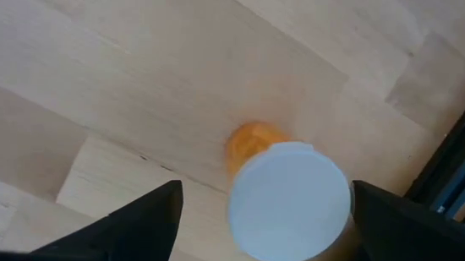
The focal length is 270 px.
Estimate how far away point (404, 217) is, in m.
0.079
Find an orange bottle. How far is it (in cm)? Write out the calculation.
Position in the image: (285, 196)
Edges: (230, 194), (348, 187)
Apparent span = √((348 − 230)² + (194 − 187)²) = 118 px
Real span ≈ 4.2 cm
Depth = focal length × real span / apparent span = 270 × 4.2 / 118 = 9.6 cm
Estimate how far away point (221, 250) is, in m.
0.176
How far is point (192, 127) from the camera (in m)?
0.152
